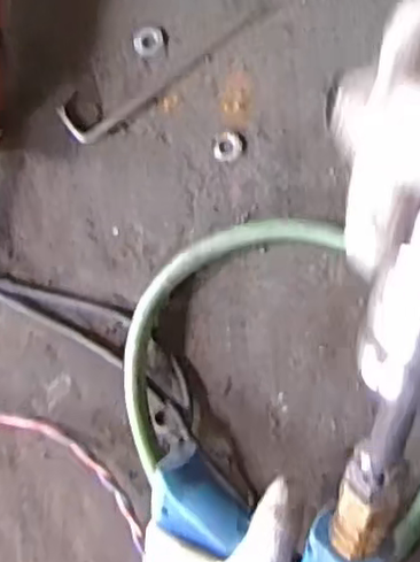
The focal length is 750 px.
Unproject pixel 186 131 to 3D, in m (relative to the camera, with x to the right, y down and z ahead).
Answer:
(-0.019, -0.116, 0.581)

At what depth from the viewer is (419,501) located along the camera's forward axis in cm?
55.2

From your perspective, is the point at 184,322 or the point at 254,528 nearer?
the point at 254,528

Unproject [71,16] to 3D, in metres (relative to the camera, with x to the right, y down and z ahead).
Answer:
(-0.111, -0.211, 0.593)

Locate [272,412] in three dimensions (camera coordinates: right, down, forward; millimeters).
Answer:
(48, 97, 583)

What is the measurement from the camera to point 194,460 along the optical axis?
0.50 meters

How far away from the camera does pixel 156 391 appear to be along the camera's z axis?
23.30 inches

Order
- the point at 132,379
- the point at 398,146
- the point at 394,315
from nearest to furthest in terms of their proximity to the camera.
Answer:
1. the point at 398,146
2. the point at 394,315
3. the point at 132,379

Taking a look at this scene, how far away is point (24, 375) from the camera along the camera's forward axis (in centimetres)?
61.6

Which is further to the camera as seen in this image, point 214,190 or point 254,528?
point 214,190

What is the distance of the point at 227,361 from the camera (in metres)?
0.59

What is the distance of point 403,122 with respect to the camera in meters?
0.20

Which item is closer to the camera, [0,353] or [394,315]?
[394,315]

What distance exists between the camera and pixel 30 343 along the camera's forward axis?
0.61m

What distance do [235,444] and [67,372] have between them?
0.466ft

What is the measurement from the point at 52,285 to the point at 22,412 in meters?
0.10

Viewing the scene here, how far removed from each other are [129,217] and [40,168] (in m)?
0.08

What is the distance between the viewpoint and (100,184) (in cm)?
59.5

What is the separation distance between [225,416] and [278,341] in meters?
0.07

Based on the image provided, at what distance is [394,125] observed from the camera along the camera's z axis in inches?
8.04

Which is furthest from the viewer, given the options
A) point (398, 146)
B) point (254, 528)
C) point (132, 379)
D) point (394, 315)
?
point (132, 379)

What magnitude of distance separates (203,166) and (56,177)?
0.12 metres

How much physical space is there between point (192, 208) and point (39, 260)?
12.9 centimetres
